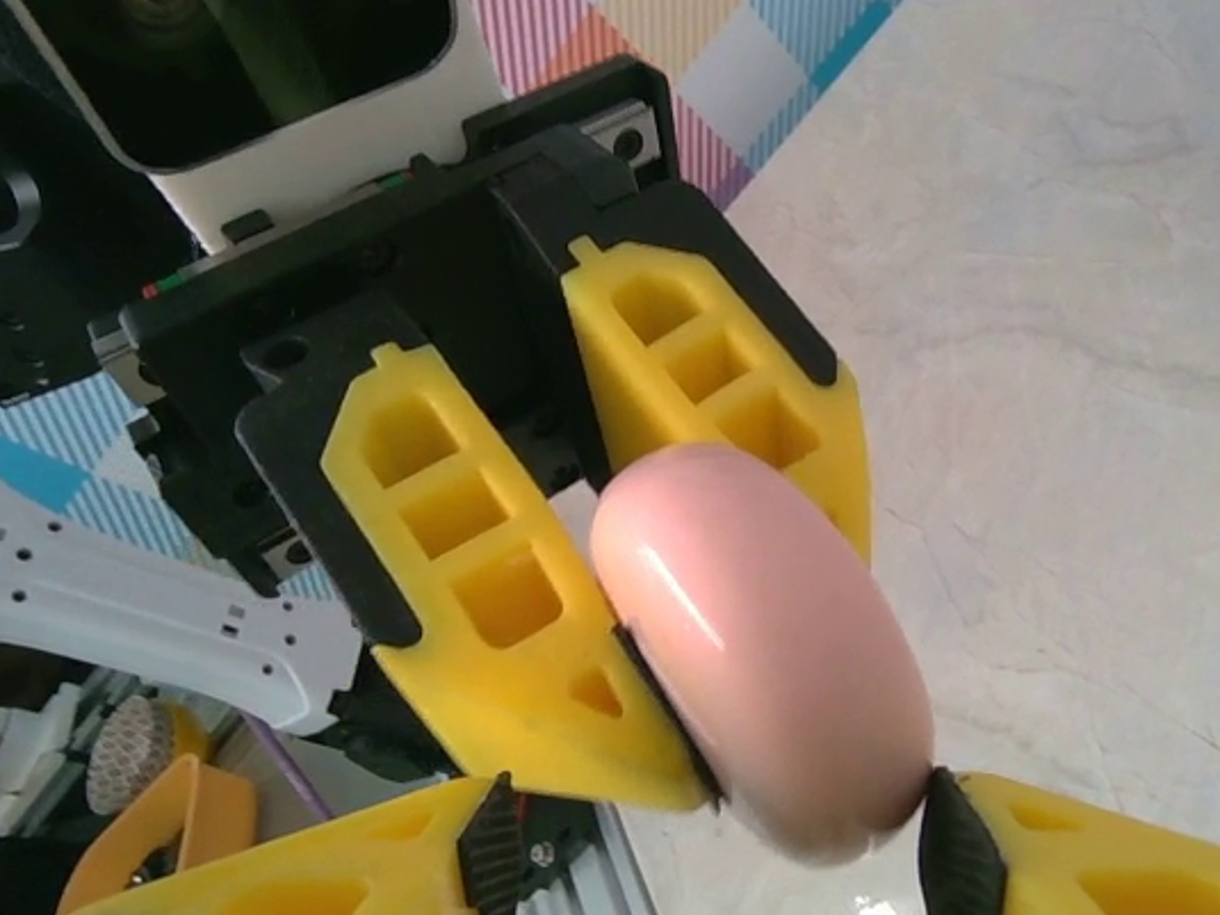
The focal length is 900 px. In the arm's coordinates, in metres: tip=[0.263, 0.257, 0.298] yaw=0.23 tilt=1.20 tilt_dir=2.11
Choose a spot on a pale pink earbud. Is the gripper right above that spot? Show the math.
Pale pink earbud: at (767, 630)
Spot straight below the gripper: (717, 822)
Offset right in the image ≈ 0.015 m
Offset up in the image ≈ 0.013 m
Image right, in the arm's axes = (cos(yaw), sin(yaw)) = (cos(0.23), sin(0.23)) = (0.974, 0.228)
Image up, in the arm's axes = (-sin(yaw), cos(yaw)) = (-0.228, 0.974)
Move = offset right * image right + offset up * image up = 0.015 * (0.974, 0.228) + 0.013 * (-0.228, 0.974) = (0.012, 0.016) m
Goal = tip + move = (0.263, 0.257) + (0.012, 0.016) = (0.275, 0.273) m
Length of the move = sqrt(0.012^2 + 0.016^2) = 0.02000 m
Lined up (within 0.02 m)? 0.02000 >= 0.02, so no
